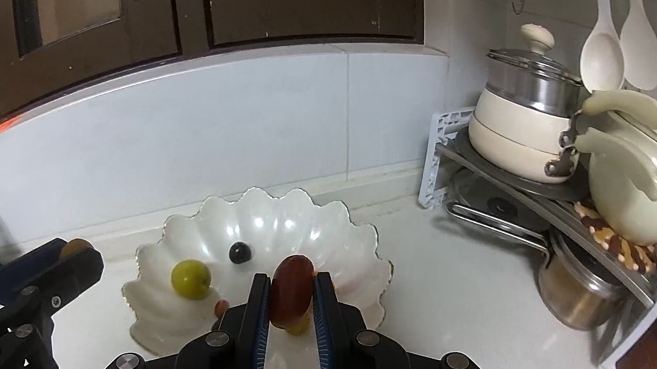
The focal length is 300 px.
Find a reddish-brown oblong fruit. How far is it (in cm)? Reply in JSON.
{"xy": [291, 292], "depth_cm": 11.6}
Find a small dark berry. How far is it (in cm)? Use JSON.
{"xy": [239, 253], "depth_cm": 37.7}
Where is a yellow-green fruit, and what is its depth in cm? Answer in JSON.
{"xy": [189, 279], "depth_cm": 31.6}
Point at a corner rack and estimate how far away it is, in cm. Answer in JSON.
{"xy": [495, 178], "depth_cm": 29.9}
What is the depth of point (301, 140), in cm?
41.1
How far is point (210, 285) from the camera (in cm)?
35.3
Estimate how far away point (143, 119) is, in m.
0.33
